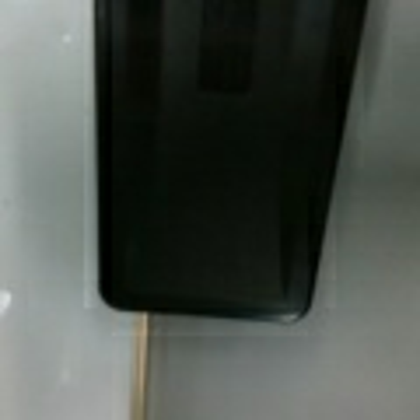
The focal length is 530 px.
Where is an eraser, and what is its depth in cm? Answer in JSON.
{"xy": [218, 159], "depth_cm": 10.5}
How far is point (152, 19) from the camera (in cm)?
9.6
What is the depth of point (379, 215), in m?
0.154
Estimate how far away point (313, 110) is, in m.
0.101
